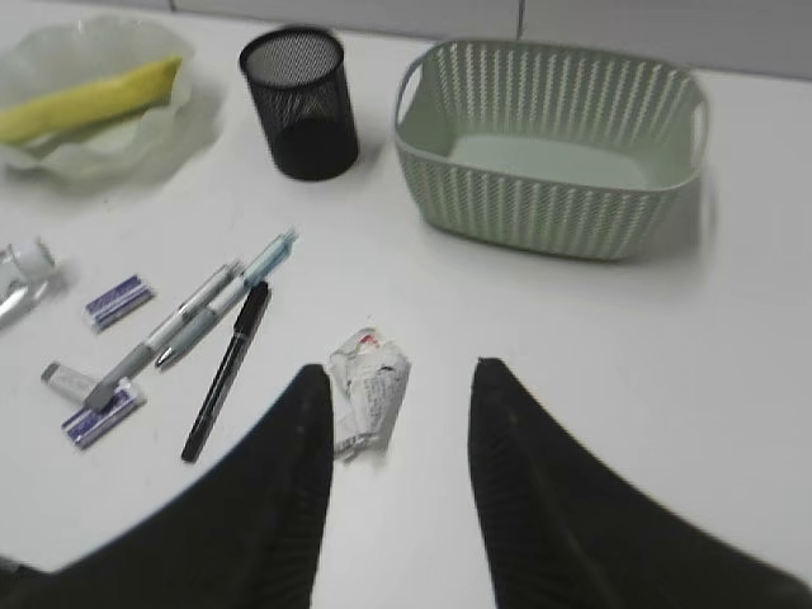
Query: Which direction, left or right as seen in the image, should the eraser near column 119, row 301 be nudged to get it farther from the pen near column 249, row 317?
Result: left
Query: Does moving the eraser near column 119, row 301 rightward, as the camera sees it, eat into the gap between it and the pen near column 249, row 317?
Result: yes
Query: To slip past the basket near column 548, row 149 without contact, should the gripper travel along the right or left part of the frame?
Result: left
